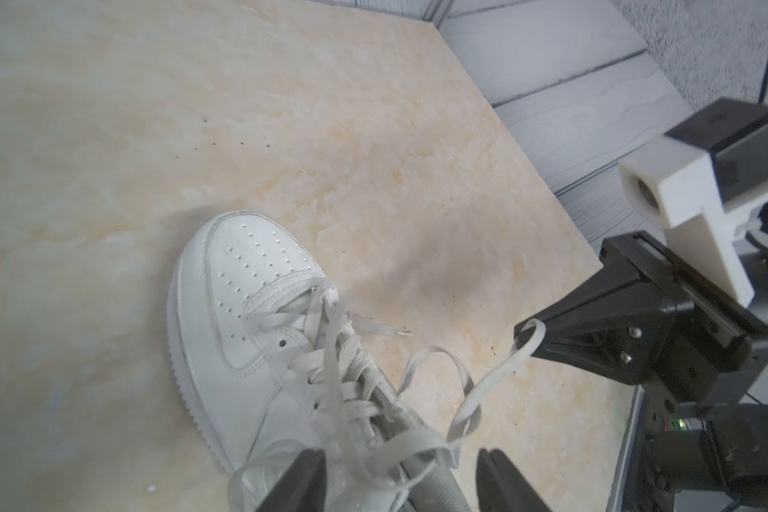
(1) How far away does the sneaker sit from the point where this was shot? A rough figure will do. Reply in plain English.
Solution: Looks like 0.16 m.
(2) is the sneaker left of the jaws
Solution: Yes.
